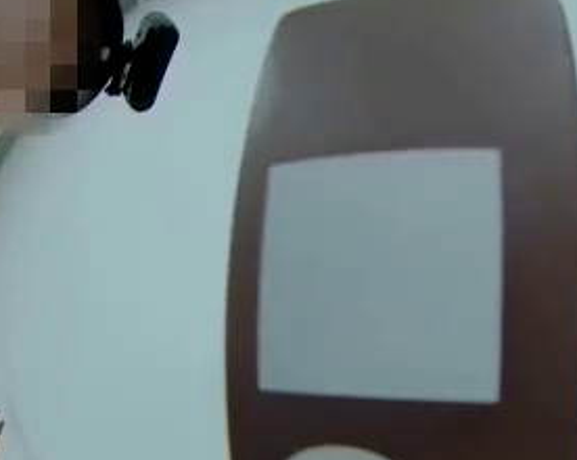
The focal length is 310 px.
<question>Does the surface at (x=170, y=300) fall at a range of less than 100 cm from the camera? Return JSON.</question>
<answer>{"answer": true}</answer>
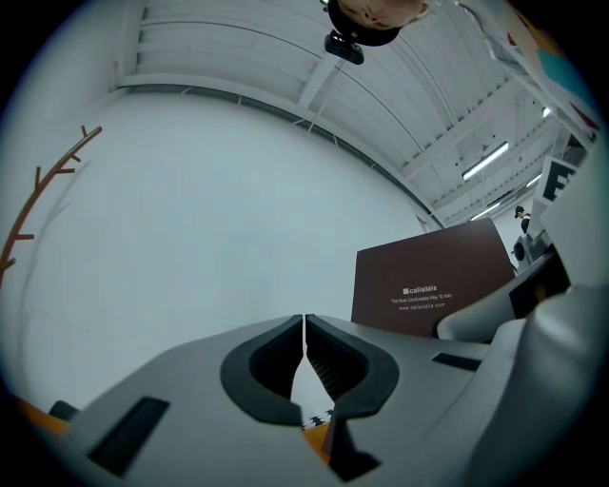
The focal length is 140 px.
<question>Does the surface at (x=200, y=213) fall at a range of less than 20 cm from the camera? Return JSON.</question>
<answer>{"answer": false}</answer>
